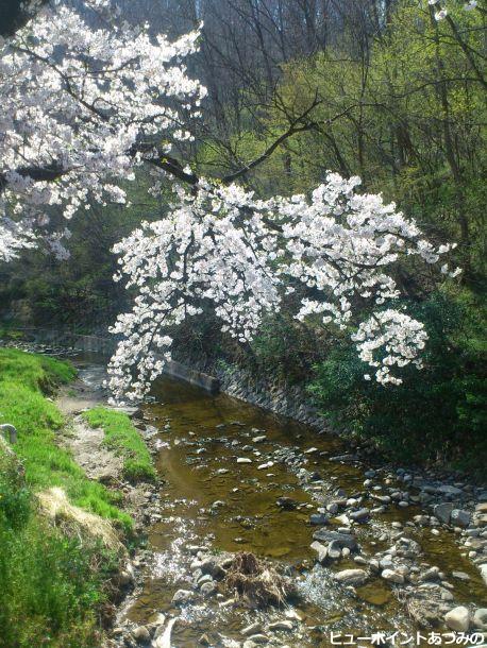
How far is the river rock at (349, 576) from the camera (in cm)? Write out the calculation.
Opposite edges: (333, 577), (368, 577)
Actual size ≈ 37.5 cm
Size in the image = 368 − 333 = 35 px
Focal length ≈ 530 px
Distance = focal length × actual size / size in the image = 530 × 37.5 / 35 = 567.9 cm
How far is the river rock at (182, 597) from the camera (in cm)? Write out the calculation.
Opposite edges: (172, 597), (193, 597)
Actual size ≈ 22.0 cm
Size in the image = 193 − 172 = 21 px
Distance = focal length × actual size / size in the image = 530 × 22.0 / 21 = 555.2 cm
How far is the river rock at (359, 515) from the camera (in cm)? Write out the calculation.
Opposite edges: (349, 515), (369, 515)
Actual size ≈ 27.4 cm
Size in the image = 369 − 349 = 20 px
Distance = focal length × actual size / size in the image = 530 × 27.4 / 20 = 726.1 cm
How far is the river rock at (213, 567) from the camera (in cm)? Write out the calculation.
Opposite edges: (206, 558), (217, 580)
Actual size ≈ 28.0 cm
Size in the image = √((217 − 206)² + (580 − 558)²) = 25 px
Distance = focal length × actual size / size in the image = 530 × 28.0 / 25 = 593.6 cm
